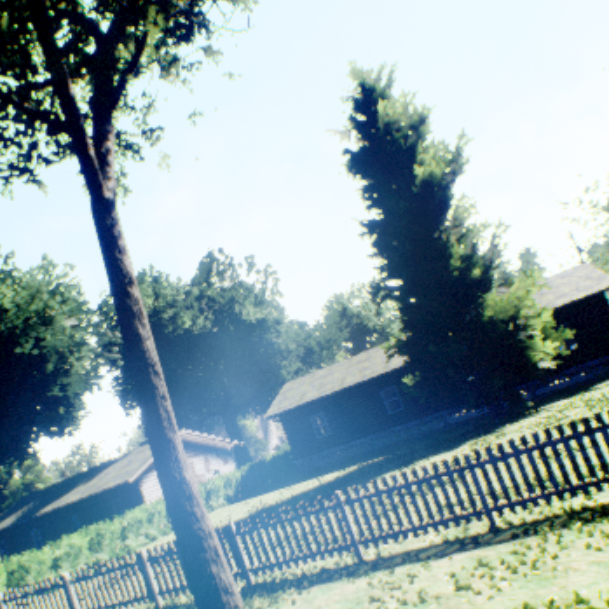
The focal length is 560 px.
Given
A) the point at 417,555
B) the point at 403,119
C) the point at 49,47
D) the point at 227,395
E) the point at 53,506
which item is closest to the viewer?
the point at 417,555

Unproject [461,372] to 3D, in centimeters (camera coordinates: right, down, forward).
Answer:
(786, 373, 2935)

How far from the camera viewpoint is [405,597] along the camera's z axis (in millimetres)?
7589

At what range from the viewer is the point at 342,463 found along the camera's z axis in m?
35.4

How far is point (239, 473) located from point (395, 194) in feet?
66.1

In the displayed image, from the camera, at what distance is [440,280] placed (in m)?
29.5

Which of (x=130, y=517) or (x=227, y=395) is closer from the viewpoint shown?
(x=130, y=517)

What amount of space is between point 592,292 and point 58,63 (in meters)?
28.8

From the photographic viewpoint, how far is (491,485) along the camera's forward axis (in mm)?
9880

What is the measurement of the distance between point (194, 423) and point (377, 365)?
28664mm

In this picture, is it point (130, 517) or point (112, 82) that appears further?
point (130, 517)

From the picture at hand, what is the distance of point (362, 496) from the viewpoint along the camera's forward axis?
10.5 metres

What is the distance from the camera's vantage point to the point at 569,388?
107ft

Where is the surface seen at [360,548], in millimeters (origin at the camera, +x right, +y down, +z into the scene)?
(1077, 4794, 10422)

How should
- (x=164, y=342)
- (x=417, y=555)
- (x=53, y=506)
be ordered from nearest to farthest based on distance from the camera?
(x=417, y=555) → (x=53, y=506) → (x=164, y=342)

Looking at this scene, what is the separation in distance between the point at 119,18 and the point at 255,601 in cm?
1393

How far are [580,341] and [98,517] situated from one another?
31751 millimetres

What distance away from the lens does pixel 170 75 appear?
18707 millimetres

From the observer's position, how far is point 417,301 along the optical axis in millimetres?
30000

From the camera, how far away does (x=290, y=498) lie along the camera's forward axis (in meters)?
25.4

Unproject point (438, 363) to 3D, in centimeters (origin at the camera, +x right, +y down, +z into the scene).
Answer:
(657, 321, 2870)

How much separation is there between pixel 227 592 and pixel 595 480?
651 cm

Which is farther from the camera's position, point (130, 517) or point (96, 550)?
point (130, 517)
